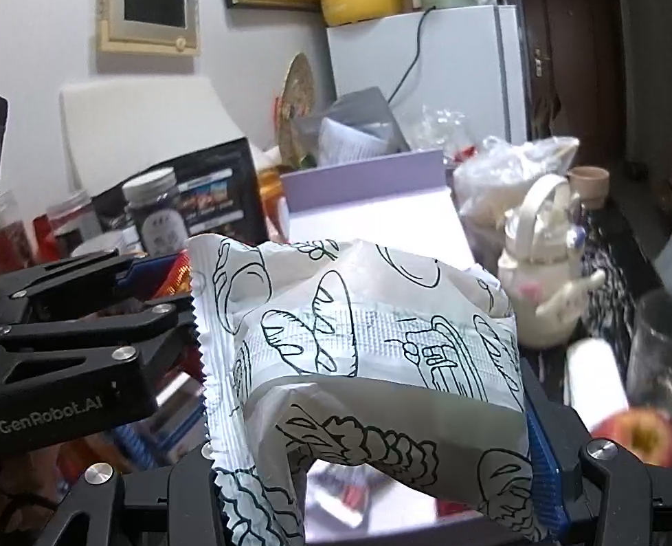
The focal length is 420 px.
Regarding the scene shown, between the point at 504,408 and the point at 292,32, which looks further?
the point at 292,32

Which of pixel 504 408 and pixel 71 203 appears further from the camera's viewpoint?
pixel 71 203

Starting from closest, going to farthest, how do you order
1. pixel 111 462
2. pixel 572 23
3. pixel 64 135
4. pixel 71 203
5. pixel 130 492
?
1. pixel 130 492
2. pixel 111 462
3. pixel 71 203
4. pixel 64 135
5. pixel 572 23

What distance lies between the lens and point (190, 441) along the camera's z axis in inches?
14.73

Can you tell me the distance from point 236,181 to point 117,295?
0.361 m

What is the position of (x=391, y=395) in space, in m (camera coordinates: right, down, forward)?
(0.010, 0.024, 0.080)

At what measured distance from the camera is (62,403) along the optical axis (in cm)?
8.9

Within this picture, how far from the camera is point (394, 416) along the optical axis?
0.265 ft

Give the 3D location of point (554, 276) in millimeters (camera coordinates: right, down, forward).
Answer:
(223, 5, 394)

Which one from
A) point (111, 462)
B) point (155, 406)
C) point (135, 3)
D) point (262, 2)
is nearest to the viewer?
point (155, 406)

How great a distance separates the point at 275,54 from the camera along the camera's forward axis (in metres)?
0.955

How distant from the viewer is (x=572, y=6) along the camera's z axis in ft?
8.828

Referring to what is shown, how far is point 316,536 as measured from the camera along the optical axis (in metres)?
0.308

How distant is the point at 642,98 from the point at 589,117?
1.815 ft

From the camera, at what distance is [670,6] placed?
1.808 meters

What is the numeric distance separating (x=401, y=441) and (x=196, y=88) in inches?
30.79

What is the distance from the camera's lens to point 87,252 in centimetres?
34.0

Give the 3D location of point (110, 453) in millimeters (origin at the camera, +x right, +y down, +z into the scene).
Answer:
(-231, 177, 352)

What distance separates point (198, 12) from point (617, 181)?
332.1 centimetres

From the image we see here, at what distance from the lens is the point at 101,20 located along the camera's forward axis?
480 mm

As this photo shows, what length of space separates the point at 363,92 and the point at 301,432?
0.649 m

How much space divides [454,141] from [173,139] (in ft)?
1.743
